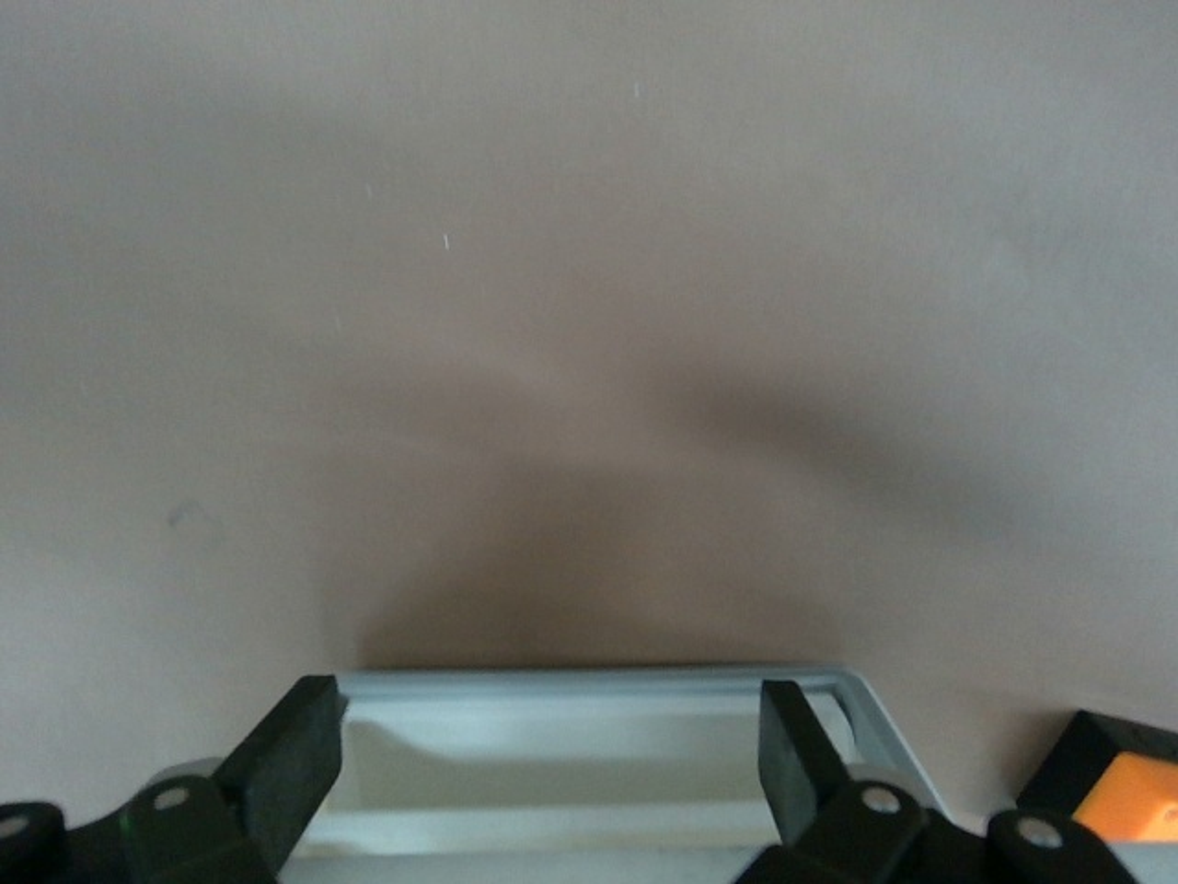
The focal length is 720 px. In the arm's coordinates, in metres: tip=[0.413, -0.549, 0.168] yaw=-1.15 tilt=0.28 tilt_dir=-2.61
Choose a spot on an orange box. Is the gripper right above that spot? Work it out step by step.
Orange box: pixel (1125, 820)
Where the gripper would land: (559, 449)
Gap right in the picture ≈ 0.286 m
Gap up in the picture ≈ -0.198 m
Picture right, in the arm's axes = (cos(yaw), sin(yaw)) = (cos(-1.15), sin(-1.15)) = (0.408, -0.913)
Picture up, in the arm's axes = (-sin(yaw), cos(yaw)) = (0.913, 0.408)
Move = gap right * picture right + gap up * picture up = 0.286 * (0.408, -0.913) + (-0.198) * (0.913, 0.408) = (-0.064, -0.342) m
New position = tip + move = (0.413, -0.549) + (-0.064, -0.342) = (0.349, -0.891) m
Distance to move = sqrt((-0.064)^2 + (-0.342)^2) = 0.348 m
Lined up (within 0.02 m)? 0.348 >= 0.02, so no
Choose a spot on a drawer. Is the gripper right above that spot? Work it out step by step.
Drawer: pixel (608, 691)
Where the gripper would land: (559, 449)
Gap right in the picture ≈ 0.021 m
Gap up in the picture ≈ -0.128 m
Picture right, in the arm's axes = (cos(yaw), sin(yaw)) = (cos(-1.15), sin(-1.15)) = (0.408, -0.913)
Picture up, in the arm's axes = (-sin(yaw), cos(yaw)) = (0.913, 0.408)
Move = gap right * picture right + gap up * picture up = 0.021 * (0.408, -0.913) + (-0.128) * (0.913, 0.408) = (-0.108, -0.071) m
New position = tip + move = (0.413, -0.549) + (-0.108, -0.071) = (0.305, -0.620) m
Distance to move = sqrt((-0.108)^2 + (-0.071)^2) = 0.129 m
Lined up (within 0.02 m)? 0.129 >= 0.02, so no
